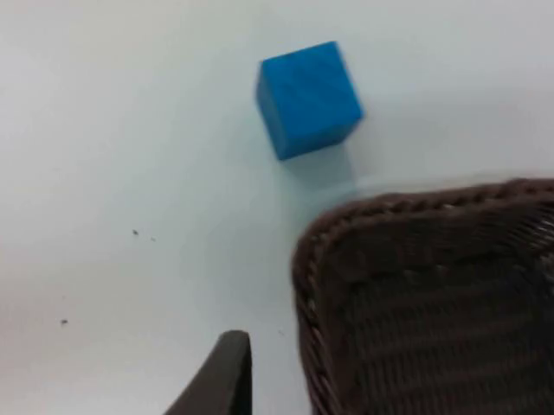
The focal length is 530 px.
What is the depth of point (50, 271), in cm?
31.7
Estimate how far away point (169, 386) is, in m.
0.315
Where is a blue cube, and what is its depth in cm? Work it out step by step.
Pixel: (309, 98)
Opposite edges: (292, 52), (323, 148)
Size in pixels = √((323 − 292)² + (148 − 52)²) = 101 px
Real size ≈ 6.3 cm
Depth = focal length × real size ÷ size in pixels = 530 × 6.3 ÷ 101 = 33.1 cm
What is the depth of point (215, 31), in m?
0.357
